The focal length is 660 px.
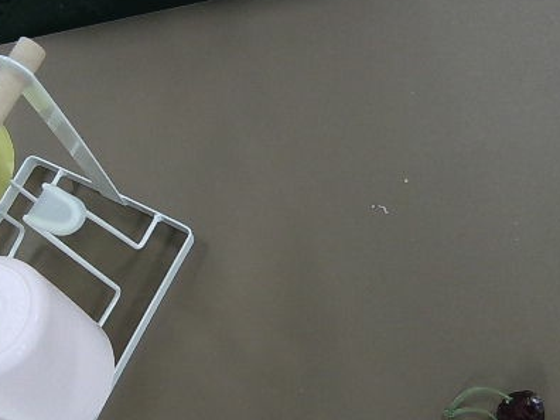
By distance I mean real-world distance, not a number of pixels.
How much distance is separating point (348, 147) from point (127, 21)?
192 mm

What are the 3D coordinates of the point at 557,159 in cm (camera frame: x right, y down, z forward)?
(18.3, -3.4, 45.2)

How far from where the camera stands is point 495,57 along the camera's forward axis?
47.8 centimetres

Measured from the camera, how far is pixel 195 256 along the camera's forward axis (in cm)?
42.8

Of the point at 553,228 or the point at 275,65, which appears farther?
the point at 275,65

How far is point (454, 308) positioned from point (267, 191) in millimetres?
140

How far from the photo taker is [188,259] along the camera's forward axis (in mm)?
427

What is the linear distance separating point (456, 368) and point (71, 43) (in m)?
0.351

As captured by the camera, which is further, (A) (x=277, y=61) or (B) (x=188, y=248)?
(A) (x=277, y=61)

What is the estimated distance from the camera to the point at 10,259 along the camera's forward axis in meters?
0.272

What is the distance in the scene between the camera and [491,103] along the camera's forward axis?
466mm

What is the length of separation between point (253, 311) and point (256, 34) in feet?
0.675

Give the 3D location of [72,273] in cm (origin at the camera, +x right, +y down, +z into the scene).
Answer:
(-13.6, 4.2, 42.3)

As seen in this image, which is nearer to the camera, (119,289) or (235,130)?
(119,289)

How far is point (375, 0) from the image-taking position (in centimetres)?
49.5

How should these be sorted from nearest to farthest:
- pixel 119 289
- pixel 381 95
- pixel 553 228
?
pixel 119 289 → pixel 553 228 → pixel 381 95

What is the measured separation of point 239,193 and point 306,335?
0.105 metres

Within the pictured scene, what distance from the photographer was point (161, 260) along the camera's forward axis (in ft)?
1.397

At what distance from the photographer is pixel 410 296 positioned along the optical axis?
0.420m

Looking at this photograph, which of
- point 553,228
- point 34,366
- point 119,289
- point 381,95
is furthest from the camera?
point 381,95

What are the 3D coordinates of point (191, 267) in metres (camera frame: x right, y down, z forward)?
(-0.058, 0.038, 0.425)

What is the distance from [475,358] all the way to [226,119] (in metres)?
0.225

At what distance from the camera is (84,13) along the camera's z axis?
0.483 metres
